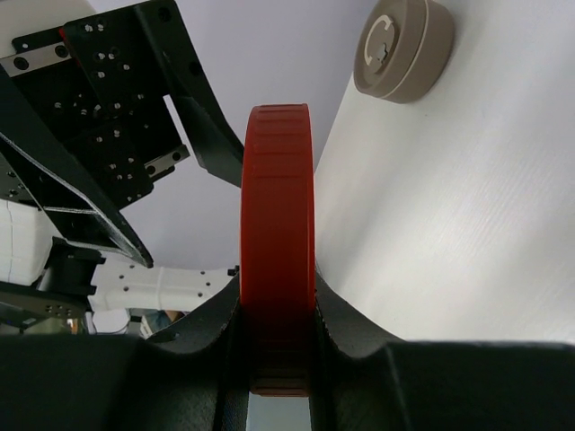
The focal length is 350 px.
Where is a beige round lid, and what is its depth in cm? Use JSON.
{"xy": [400, 49], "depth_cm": 36.8}
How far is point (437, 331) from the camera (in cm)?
32.8
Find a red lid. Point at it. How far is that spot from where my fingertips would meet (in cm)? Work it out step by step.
Where the fingertips would meet: pixel (278, 266), depth ≈ 14.9 cm
Red lid: pixel (277, 250), depth ≈ 9.7 cm
Forward = object depth - fingertip depth = 9.7 - 14.9 = -5.2 cm
Right of the fingertips ≈ 0.1 cm
Down from the fingertips ≈ -1.1 cm
Distance = √(forward² + right² + down²) = √((-5.2)² + 0.1² + (-1.1)²) = 5.3 cm
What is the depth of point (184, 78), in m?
0.20
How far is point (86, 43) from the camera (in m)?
0.18
